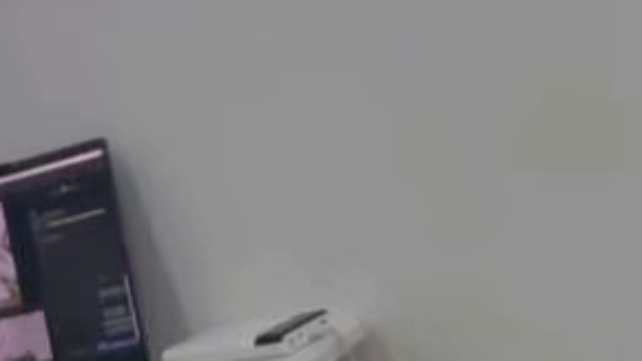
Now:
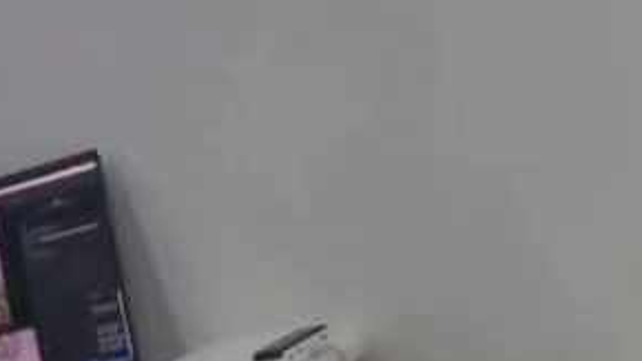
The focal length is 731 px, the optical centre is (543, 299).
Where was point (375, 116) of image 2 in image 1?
[375, 107]
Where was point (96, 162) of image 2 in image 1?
[103, 150]
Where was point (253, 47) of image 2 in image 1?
[257, 39]
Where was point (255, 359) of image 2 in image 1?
[257, 343]
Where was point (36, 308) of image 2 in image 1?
[45, 291]
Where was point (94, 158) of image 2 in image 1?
[101, 146]
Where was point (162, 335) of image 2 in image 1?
[167, 318]
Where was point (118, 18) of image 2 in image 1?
[125, 9]
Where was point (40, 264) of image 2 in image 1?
[49, 248]
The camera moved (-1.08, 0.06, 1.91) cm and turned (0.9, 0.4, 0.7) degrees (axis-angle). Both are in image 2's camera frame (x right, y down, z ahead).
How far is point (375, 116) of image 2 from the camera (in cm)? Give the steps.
In image 1: (375, 107)
Lens distortion: small
Corrected for the turn = (375, 107) rotated by (-0.9, -0.4, -0.7) degrees = (368, 121)
Parallax in x = 368 − 375 = -7 px, too small to triangulate
Depth ≈ 70.9 cm
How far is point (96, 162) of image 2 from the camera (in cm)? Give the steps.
In image 1: (103, 150)
Lens distortion: small
Corrected for the turn = (103, 150) rotated by (-0.9, -0.4, -0.7) degrees = (96, 167)
Parallax in y = 167 − 162 = 5 px, too small to triangulate
Depth ≈ 75.4 cm
